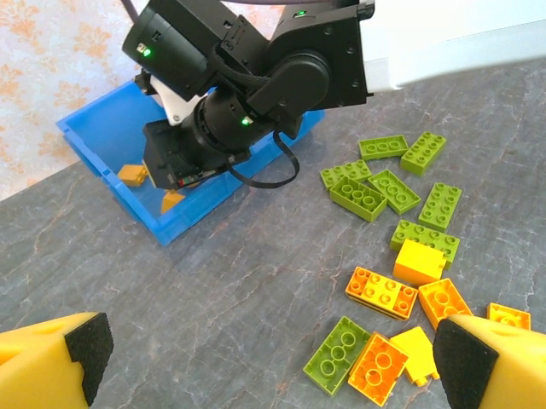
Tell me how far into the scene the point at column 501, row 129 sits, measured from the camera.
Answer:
46.9 centimetres from the camera.
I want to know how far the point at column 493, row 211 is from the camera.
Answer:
39.0 centimetres or so.
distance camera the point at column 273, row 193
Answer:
It's 46.8 centimetres away.
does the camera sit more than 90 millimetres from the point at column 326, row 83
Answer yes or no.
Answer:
yes
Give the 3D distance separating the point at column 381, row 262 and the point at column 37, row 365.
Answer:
Around 35.6 centimetres.
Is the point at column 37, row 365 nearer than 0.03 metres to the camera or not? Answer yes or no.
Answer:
no
